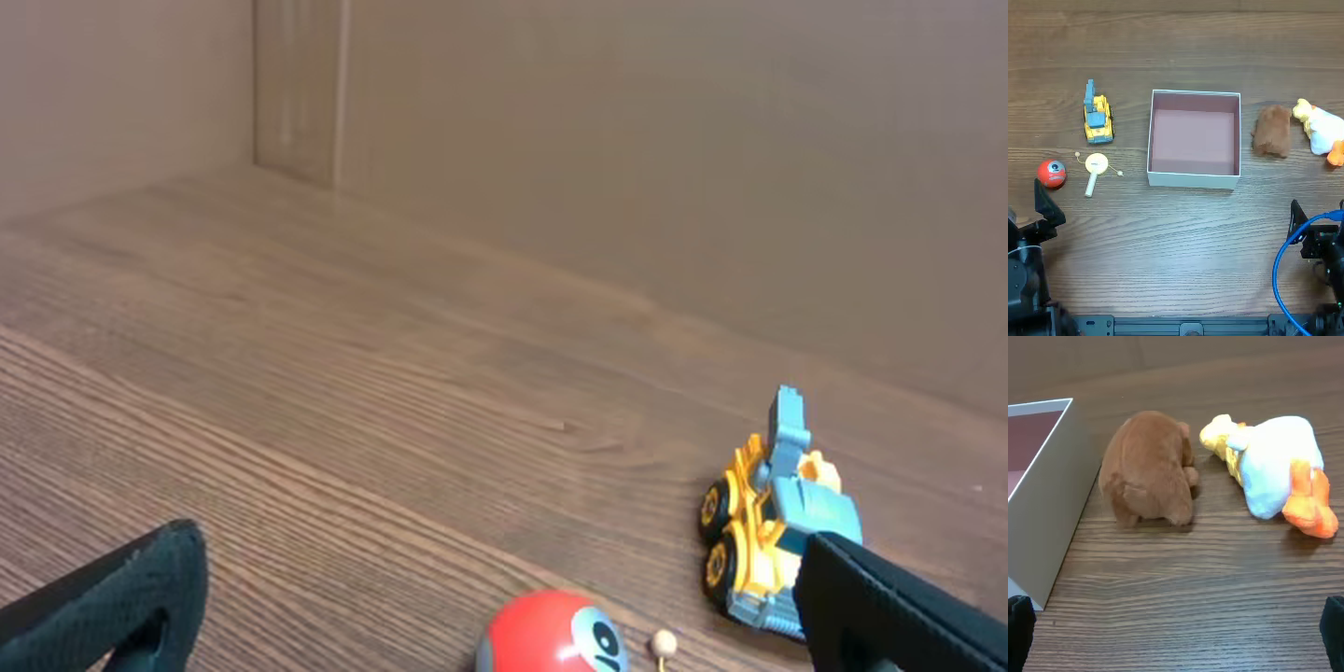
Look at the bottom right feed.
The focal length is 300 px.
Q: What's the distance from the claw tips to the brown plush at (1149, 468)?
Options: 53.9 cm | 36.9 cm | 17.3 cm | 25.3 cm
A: 17.3 cm
